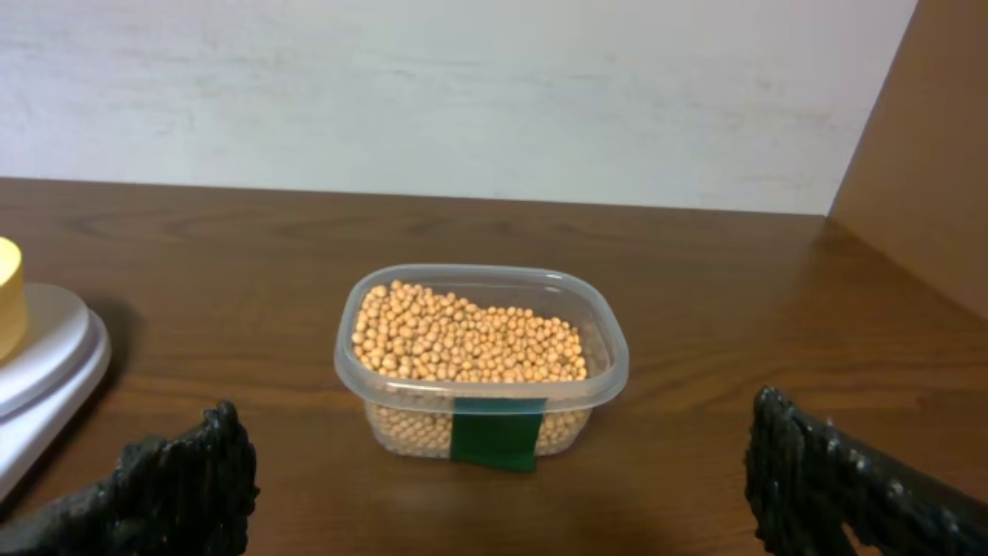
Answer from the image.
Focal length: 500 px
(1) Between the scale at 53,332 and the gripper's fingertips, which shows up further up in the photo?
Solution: The scale at 53,332.
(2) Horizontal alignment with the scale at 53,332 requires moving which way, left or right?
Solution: left
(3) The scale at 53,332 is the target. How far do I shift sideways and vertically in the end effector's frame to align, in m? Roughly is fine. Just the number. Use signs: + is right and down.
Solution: -0.26, 0.08
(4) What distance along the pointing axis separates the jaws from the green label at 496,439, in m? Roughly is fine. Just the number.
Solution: 0.14
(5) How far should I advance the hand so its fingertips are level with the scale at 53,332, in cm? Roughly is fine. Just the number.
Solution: 18
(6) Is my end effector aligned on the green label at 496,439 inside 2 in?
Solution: No.
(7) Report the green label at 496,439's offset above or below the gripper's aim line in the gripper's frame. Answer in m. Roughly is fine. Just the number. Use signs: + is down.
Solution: 0.12
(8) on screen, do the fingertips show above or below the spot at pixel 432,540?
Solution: Above.
